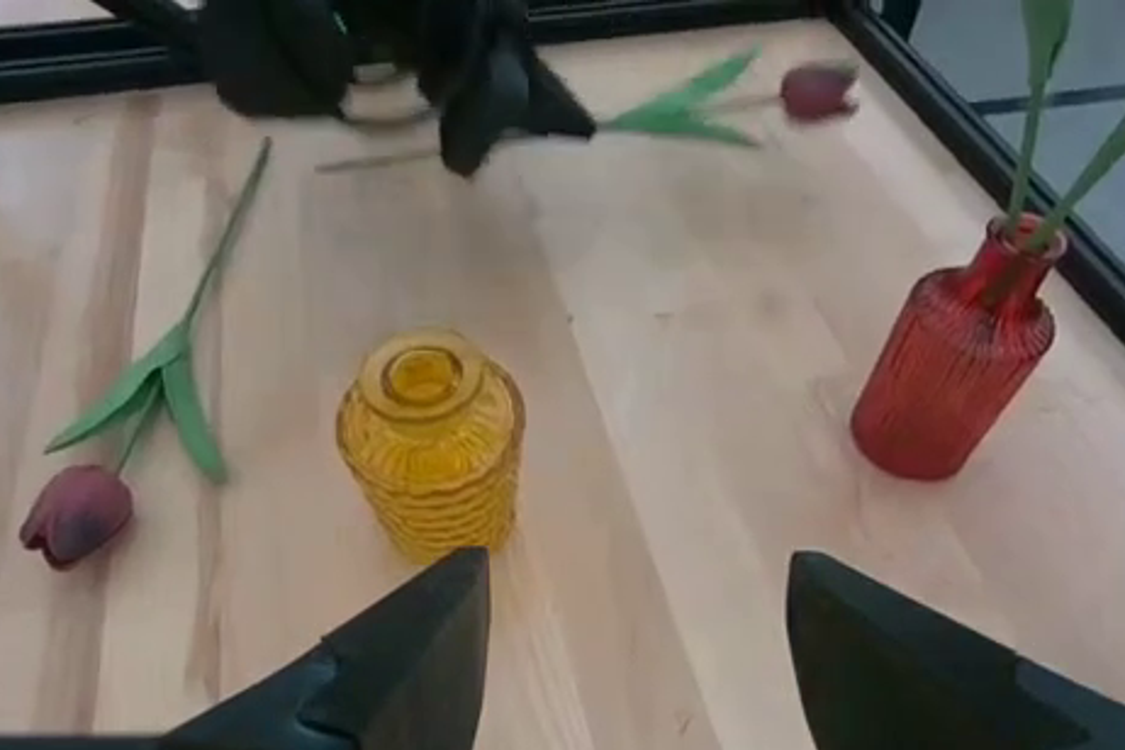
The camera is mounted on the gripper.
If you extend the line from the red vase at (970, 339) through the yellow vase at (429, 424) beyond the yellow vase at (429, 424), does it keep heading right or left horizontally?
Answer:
left
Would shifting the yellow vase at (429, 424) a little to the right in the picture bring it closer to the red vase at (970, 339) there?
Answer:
yes
